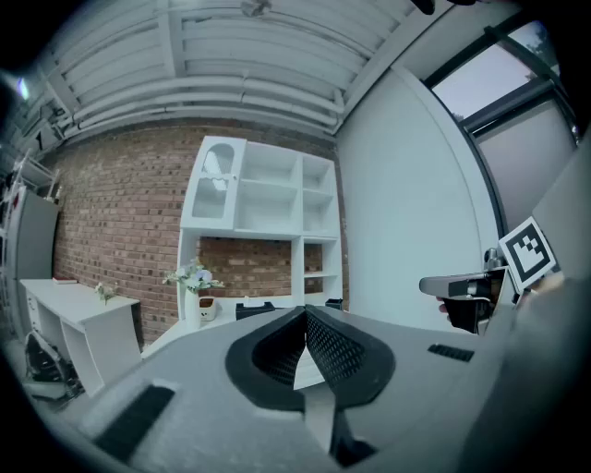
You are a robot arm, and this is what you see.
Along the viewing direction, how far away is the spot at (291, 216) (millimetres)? 1031 mm
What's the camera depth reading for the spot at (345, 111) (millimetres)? 1173 mm
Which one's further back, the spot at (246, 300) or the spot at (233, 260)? the spot at (233, 260)
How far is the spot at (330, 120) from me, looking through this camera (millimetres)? 1175 mm
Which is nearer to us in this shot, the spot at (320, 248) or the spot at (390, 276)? the spot at (390, 276)
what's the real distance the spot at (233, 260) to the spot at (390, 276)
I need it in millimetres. 1154 mm
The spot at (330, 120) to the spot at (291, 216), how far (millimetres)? 1125 mm
